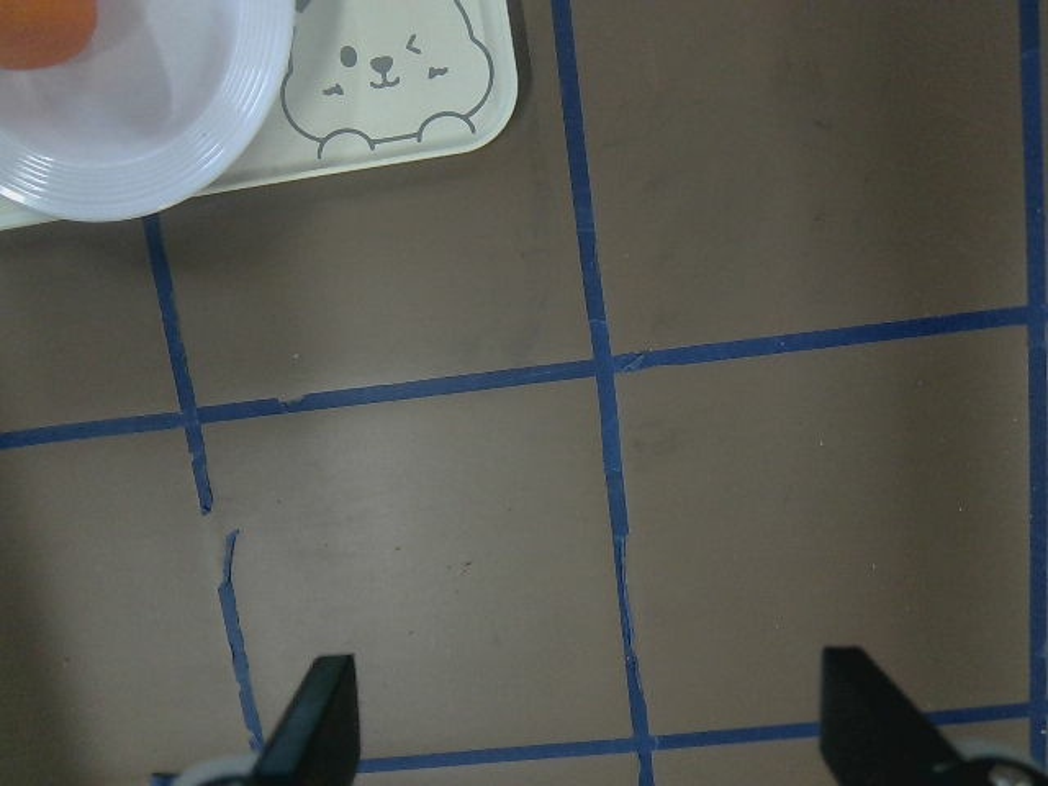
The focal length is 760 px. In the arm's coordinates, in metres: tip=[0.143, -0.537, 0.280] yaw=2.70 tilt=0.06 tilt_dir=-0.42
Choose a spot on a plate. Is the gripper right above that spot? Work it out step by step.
Plate: pixel (118, 131)
Spot straight below the gripper: (577, 438)
Gap right in the image ≈ -0.251 m
Gap up in the image ≈ 0.179 m
Image right, in the arm's axes = (cos(yaw), sin(yaw)) = (cos(2.70), sin(2.70)) = (-0.904, 0.427)
Image up, in the arm's axes = (-sin(yaw), cos(yaw)) = (-0.427, -0.904)
Move = gap right × image right + gap up × image up = -0.251 × (-0.904, 0.427) + 0.179 × (-0.427, -0.904) = (0.150, -0.269) m
New position = tip + move = (0.143, -0.537) + (0.150, -0.269) = (0.293, -0.806) m
Length of the move = √(0.150² + (-0.269)²) = 0.308 m
Lined up (within 0.02 m)? 0.308 ≥ 0.02, so no
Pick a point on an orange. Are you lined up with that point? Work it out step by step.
Orange: pixel (45, 33)
Spot straight below the gripper: (577, 438)
Gap right in the image ≈ -0.256 m
Gap up in the image ≈ 0.215 m
Image right, in the arm's axes = (cos(yaw), sin(yaw)) = (cos(2.70), sin(2.70)) = (-0.904, 0.427)
Image up, in the arm's axes = (-sin(yaw), cos(yaw)) = (-0.427, -0.904)
Move = gap right × image right + gap up × image up = -0.256 × (-0.904, 0.427) + 0.215 × (-0.427, -0.904) = (0.140, -0.304) m
New position = tip + move = (0.143, -0.537) + (0.140, -0.304) = (0.283, -0.841) m
Length of the move = √(0.140² + (-0.304)²) = 0.335 m
Lined up (within 0.02 m)? 0.335 ≥ 0.02, so no
